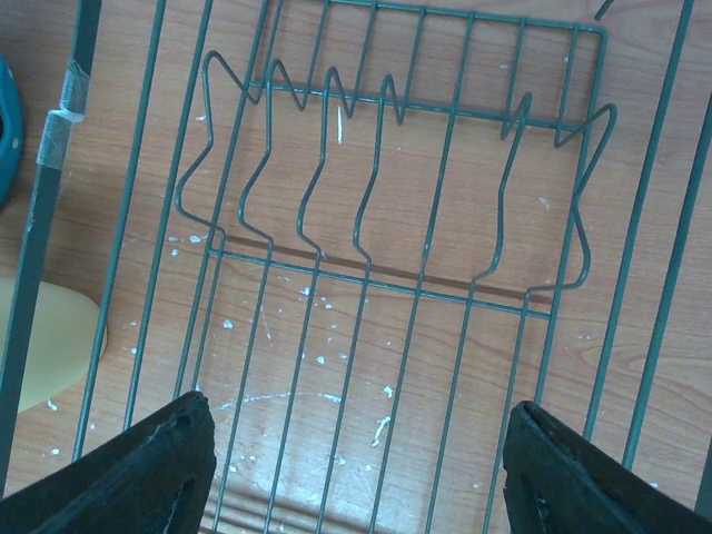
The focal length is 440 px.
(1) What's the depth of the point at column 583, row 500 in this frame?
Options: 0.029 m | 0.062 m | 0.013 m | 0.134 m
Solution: 0.062 m
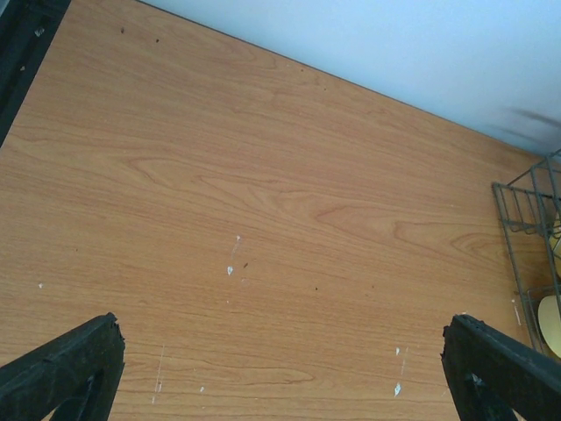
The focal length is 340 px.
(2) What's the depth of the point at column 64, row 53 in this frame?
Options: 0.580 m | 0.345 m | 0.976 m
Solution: 0.345 m
